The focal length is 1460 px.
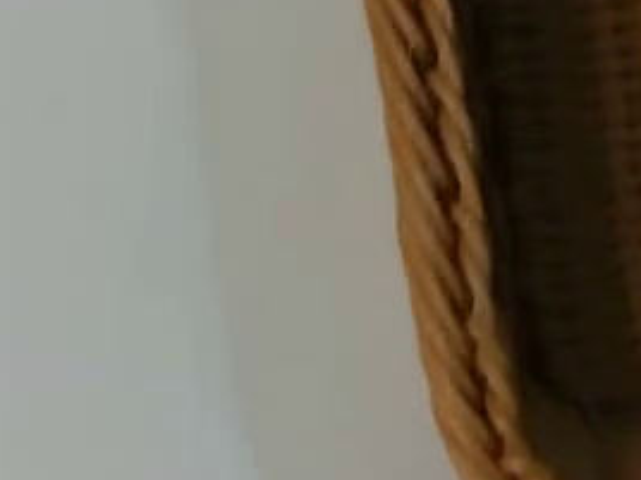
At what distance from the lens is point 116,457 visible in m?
0.321

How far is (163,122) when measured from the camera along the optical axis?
34.3cm

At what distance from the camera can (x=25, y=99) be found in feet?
1.113

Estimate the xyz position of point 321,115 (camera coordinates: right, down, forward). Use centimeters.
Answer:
(0.0, -2.9, 34.8)

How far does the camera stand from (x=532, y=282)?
335 mm

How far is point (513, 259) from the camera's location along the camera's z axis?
33.4 centimetres

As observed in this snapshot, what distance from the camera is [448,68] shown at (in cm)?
28.0

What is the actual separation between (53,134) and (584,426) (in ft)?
0.449

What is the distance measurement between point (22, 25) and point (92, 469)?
10.4 centimetres

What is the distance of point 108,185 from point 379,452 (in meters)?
0.087

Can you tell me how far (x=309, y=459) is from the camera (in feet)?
1.071

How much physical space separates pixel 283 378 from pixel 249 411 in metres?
0.011

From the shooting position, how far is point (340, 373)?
33.3 cm

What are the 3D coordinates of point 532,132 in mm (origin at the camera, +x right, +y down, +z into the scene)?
(49, -25, 344)

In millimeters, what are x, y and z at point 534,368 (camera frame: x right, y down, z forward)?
(48, 29, 330)

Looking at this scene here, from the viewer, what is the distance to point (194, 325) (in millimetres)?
331

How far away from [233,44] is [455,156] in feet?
0.297
